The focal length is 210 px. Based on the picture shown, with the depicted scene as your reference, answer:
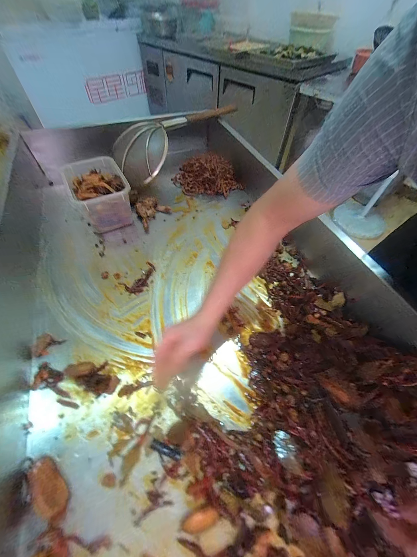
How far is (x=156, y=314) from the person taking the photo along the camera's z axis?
0.526 meters

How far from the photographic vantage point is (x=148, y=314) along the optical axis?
52.5 cm

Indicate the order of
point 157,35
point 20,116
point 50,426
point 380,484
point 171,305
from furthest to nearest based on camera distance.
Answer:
point 20,116, point 157,35, point 171,305, point 50,426, point 380,484

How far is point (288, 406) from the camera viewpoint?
1.300 feet

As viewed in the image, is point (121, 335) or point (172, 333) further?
point (121, 335)

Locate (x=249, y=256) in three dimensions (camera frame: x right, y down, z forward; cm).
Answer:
(7.2, -3.8, 37.3)

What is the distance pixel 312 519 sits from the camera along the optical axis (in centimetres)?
32.2

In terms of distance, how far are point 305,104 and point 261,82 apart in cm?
24.4

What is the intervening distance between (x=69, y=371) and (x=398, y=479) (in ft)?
1.881

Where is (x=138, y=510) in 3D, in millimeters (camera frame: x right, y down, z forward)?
(-110, 361, 332)

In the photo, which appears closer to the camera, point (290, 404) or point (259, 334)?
point (290, 404)

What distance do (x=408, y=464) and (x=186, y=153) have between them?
1.049 metres

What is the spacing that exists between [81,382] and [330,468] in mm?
457

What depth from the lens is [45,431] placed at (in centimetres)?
38.1

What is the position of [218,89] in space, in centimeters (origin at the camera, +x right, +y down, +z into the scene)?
(4.9, -97.5, 110.5)

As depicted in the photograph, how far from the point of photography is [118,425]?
1.293ft

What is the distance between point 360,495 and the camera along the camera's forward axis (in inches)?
12.17

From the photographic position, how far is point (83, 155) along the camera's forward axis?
77.7 centimetres

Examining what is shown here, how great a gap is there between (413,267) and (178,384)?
19.78 inches

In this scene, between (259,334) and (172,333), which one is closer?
(172,333)

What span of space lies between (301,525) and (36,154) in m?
1.159

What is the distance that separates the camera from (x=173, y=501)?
341mm

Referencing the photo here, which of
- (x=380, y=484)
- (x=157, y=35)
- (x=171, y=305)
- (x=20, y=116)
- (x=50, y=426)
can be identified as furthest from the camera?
(x=20, y=116)
